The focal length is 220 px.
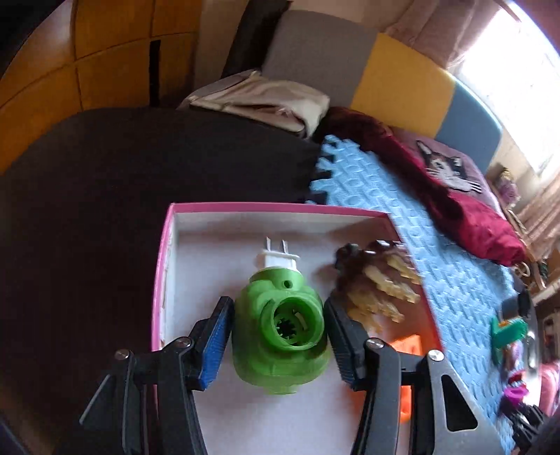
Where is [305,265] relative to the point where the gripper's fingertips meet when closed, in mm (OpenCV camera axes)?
(21, -19, 34)

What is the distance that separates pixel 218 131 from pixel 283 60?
2.079 feet

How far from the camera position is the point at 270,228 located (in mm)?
167

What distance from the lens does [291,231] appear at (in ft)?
0.570

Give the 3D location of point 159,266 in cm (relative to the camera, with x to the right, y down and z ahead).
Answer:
(-6.8, 1.3, 11.0)

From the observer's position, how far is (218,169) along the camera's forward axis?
9.16 inches

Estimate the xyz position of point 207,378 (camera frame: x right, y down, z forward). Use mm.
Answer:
(-26, 49, 65)

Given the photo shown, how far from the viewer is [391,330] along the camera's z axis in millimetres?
148

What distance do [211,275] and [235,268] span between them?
0.057 feet

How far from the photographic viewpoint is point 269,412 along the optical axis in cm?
10.1

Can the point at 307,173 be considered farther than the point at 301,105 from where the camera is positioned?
No

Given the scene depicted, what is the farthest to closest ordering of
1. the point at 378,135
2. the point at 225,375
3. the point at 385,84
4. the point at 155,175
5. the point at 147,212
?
the point at 385,84 → the point at 378,135 → the point at 155,175 → the point at 147,212 → the point at 225,375

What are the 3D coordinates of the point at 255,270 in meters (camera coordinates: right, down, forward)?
(-0.016, 0.019, 0.153)

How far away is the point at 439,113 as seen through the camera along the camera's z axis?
1.834 feet

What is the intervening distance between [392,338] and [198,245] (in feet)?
0.557

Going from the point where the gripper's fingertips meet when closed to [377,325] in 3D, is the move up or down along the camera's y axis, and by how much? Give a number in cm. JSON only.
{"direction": "down", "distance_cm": 2.3}

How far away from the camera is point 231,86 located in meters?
0.490

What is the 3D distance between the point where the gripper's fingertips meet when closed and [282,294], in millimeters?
30

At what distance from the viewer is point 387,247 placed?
0.118 metres

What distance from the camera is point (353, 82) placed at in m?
0.601

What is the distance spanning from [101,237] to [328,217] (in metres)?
0.213

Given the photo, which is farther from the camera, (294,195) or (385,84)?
(385,84)

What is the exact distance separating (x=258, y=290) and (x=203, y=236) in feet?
0.244

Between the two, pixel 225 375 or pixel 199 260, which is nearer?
pixel 225 375

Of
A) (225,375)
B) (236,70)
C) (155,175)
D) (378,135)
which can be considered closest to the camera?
(225,375)

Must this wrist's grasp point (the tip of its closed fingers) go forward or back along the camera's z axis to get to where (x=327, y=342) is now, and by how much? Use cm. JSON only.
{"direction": "back", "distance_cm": 3.2}

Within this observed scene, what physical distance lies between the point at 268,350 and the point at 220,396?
0.054 meters
